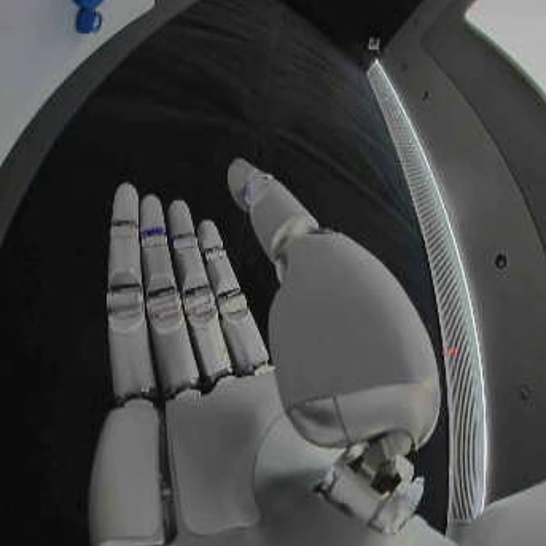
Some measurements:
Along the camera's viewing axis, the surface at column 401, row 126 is 1.782 m out.
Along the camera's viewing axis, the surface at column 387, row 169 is 1.534 m out.
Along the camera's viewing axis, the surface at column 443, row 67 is 1.221 m out.
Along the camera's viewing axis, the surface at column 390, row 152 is 1.730 m out.
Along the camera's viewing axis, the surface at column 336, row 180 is 1.087 m out.
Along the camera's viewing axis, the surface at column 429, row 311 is 1.167 m out.
